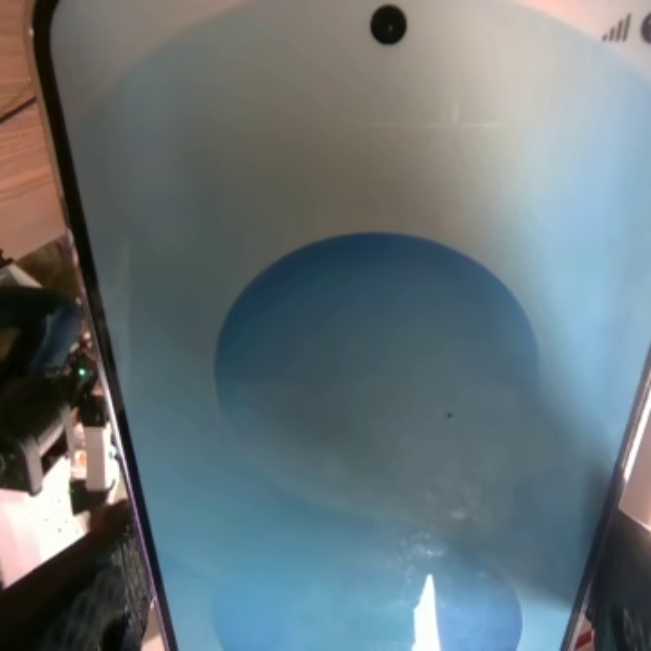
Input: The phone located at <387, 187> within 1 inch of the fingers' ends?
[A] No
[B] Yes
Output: [A]
